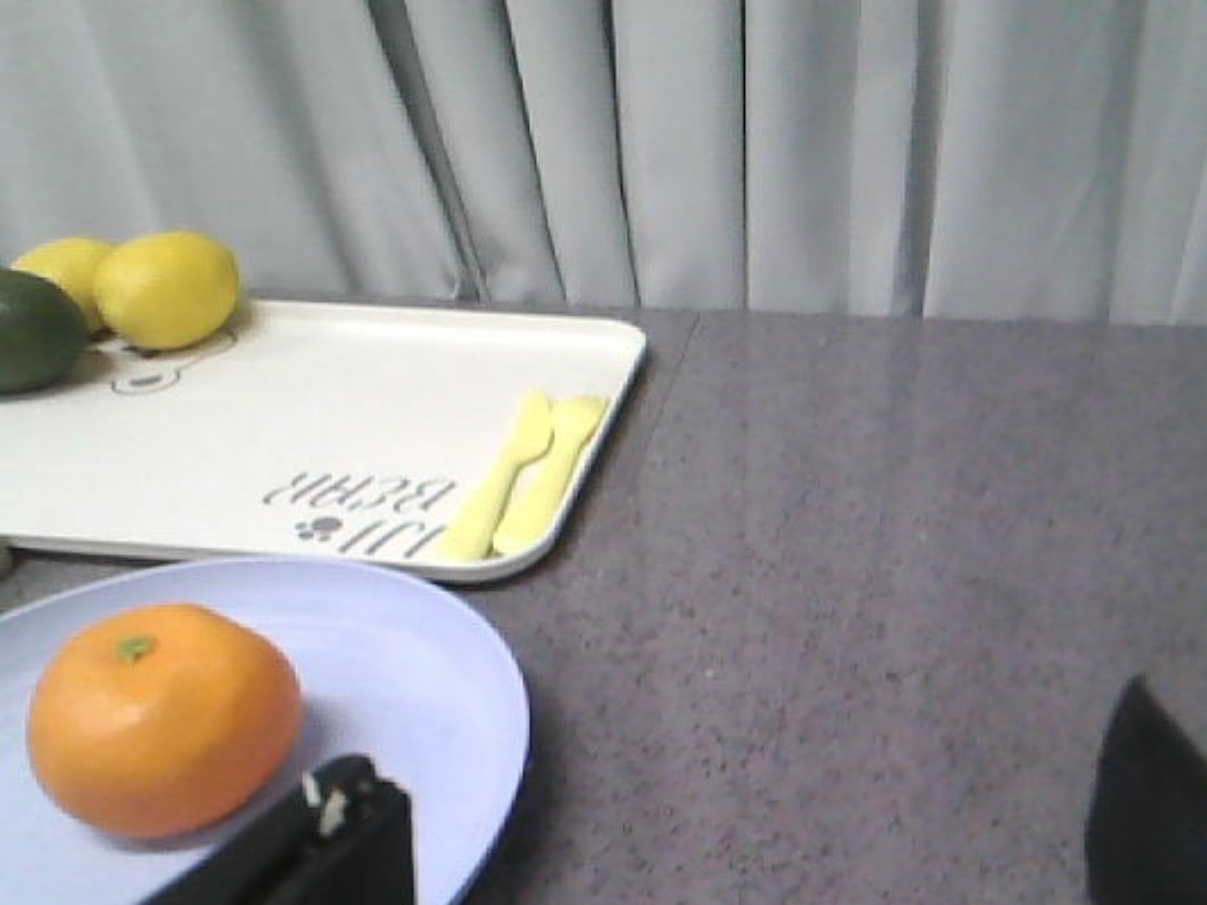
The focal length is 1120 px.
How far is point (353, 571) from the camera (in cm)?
42.1
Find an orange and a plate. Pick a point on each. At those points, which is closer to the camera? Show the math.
Orange: pixel (169, 706), depth ≈ 32.1 cm
Plate: pixel (412, 681), depth ≈ 40.0 cm
Depths: 32.1 < 40.0
Answer: orange
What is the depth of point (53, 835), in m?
0.355
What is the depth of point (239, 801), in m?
0.343
